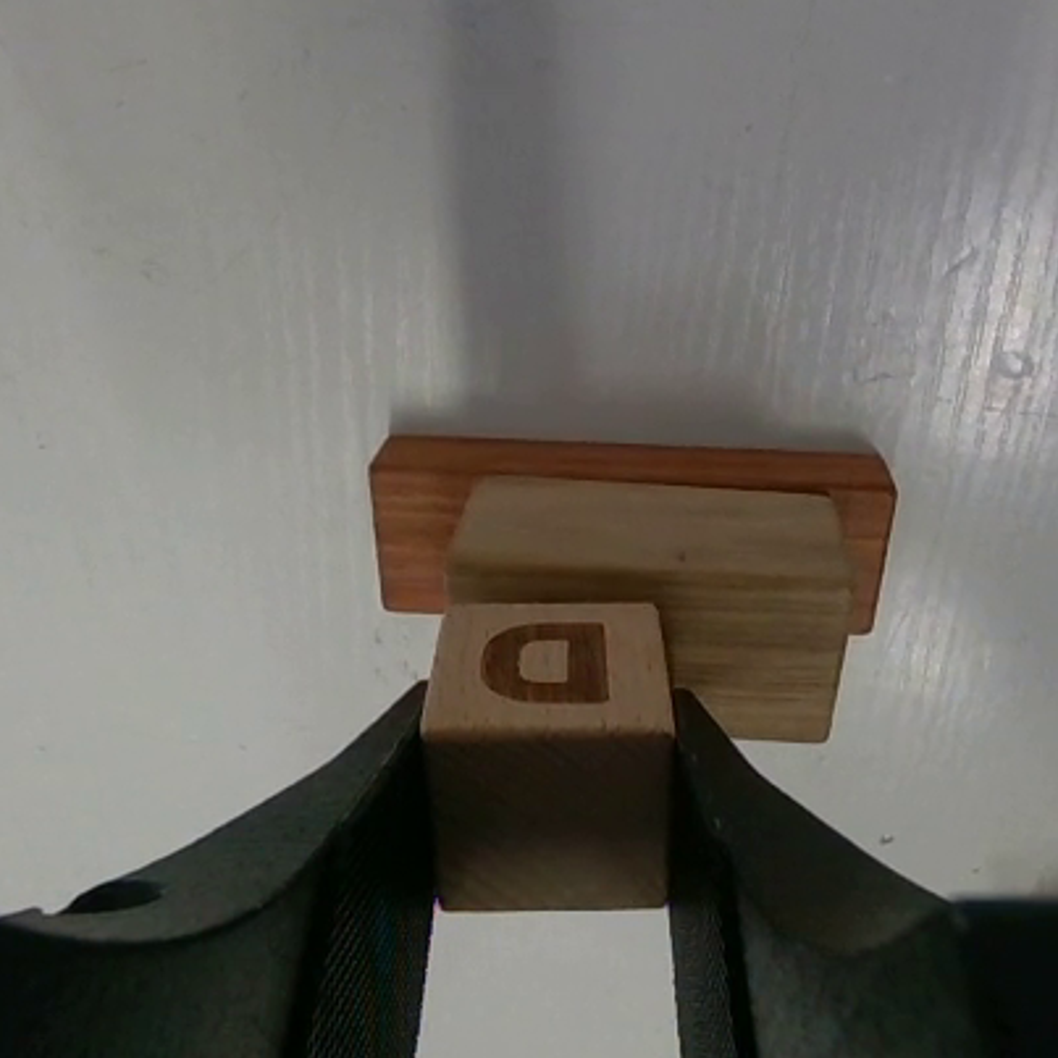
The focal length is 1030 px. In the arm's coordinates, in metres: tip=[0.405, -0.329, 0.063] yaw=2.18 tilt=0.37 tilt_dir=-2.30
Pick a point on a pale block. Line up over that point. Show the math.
Pale block: at (544, 725)
Going straight down, the gripper lands at: (556, 703)
Error right in the picture: about 0.003 m
Error up in the picture: about 0.014 m, after correcting for the viewing angle (in raw pixels, the point is below the landing spot)
Picture right, in the arm's axes = (cos(yaw), sin(yaw)) = (cos(2.18), sin(2.18)) = (-0.572, 0.820)
Picture up, in the arm's axes = (-sin(yaw), cos(yaw)) = (-0.820, -0.572)
Move = error right * picture right + error up * picture up = 0.003 * (-0.572, 0.820) + 0.014 * (-0.820, -0.572) = (-0.013, -0.006) m
Target = tip + move = (0.405, -0.329) + (-0.013, -0.006) = (0.392, -0.335) m
Distance to move = sqrt((-0.013)^2 + (-0.006)^2) = 0.014 m
Lined up before moving (within 0.02 m)? 0.014 < 0.02, so yes
